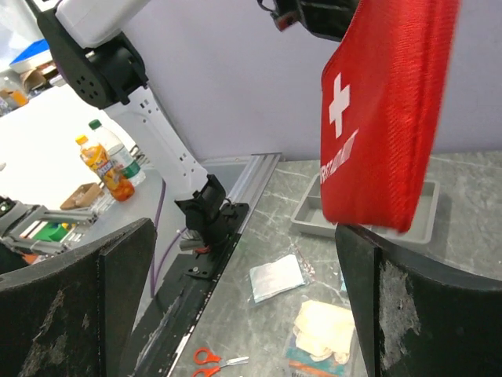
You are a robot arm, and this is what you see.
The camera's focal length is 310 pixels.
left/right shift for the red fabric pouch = 4.5 centimetres to the right
